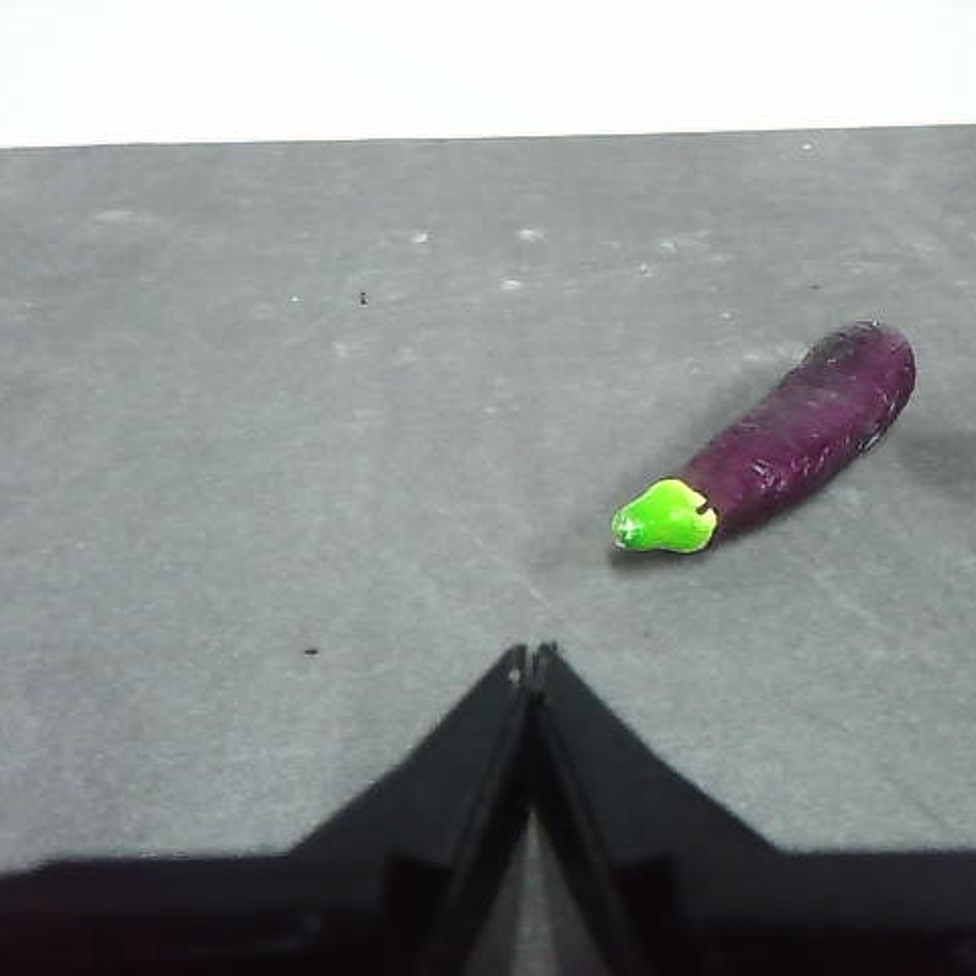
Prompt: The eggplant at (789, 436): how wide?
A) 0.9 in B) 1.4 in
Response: B

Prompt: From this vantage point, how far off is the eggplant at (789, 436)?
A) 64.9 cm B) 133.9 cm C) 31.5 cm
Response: C

